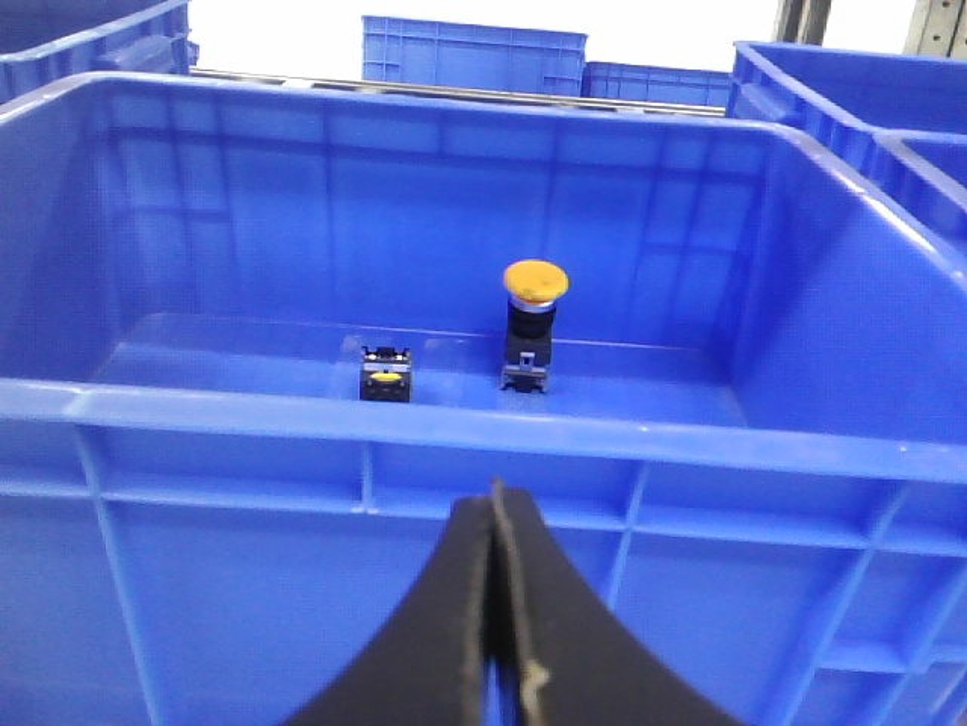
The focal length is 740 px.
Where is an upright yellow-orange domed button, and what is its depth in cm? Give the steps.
Pixel: (535, 282)
Edge pixels: (503, 282), (568, 282)
Span in pixels = 568 - 503 = 65 px
Real span ≈ 3.7 cm
Depth = focal length · real span / span in pixels = 740 · 3.7 / 65 = 42.1 cm
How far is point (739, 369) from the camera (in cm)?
45.7
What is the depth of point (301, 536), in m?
0.201
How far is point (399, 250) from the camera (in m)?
0.472
